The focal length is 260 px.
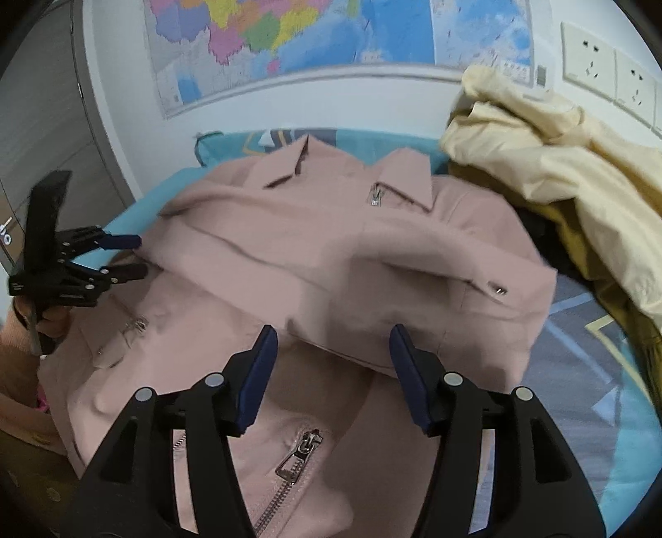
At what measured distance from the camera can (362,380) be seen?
0.455 ft

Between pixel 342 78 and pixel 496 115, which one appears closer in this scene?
pixel 496 115

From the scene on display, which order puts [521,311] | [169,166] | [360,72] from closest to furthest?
[521,311], [360,72], [169,166]

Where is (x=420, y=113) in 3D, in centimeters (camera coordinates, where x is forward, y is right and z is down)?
(30.2, 12.8, -22.7)

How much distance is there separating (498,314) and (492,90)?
0.23m

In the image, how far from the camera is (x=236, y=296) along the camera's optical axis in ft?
0.61

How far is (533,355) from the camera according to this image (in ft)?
0.43

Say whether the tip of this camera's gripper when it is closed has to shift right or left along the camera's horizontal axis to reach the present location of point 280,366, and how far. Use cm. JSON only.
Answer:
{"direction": "left", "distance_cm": 3.4}

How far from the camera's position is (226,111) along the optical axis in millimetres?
468

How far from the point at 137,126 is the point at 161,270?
990mm

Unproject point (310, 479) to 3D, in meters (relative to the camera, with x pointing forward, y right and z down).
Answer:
(0.097, -0.011, 0.105)

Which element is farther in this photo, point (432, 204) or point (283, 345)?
point (432, 204)

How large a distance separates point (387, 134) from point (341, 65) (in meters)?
0.14

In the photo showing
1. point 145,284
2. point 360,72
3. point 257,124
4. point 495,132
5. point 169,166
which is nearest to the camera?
point 495,132

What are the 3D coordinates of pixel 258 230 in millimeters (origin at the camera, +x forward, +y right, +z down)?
(228, -68, -37)

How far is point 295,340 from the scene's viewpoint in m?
0.16

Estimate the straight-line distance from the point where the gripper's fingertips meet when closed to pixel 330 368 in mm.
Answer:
29

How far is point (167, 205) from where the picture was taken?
1.016 feet

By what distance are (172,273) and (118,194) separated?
4.630 ft

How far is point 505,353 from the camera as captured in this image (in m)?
0.12

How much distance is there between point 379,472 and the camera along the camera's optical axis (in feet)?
0.31

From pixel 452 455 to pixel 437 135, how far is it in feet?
1.25

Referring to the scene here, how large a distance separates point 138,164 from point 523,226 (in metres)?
1.44

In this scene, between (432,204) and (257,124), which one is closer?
(432,204)

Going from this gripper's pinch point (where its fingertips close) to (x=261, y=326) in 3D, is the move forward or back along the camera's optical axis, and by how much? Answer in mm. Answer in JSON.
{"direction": "forward", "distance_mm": 49}

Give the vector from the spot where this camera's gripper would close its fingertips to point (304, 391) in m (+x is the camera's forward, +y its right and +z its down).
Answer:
(0.009, -0.017, 0.035)

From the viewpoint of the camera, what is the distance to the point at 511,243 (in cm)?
17.6
